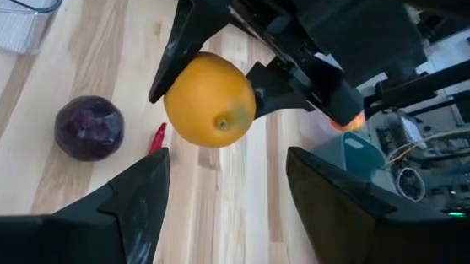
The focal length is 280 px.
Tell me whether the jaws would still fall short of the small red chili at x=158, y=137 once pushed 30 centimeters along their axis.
no
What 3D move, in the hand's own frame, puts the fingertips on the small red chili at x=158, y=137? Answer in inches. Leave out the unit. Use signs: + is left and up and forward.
(2.7, -3.6, 8.5)
